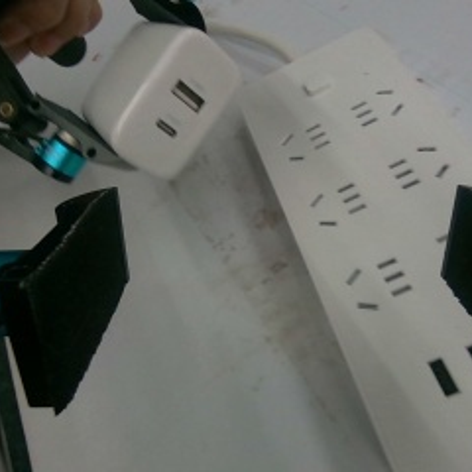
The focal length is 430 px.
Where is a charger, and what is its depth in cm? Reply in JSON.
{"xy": [166, 83], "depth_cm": 13.4}
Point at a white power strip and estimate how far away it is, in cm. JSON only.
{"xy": [368, 158], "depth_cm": 19.8}
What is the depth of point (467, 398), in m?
0.140
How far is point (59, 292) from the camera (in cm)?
7.8
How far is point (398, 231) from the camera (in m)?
0.176
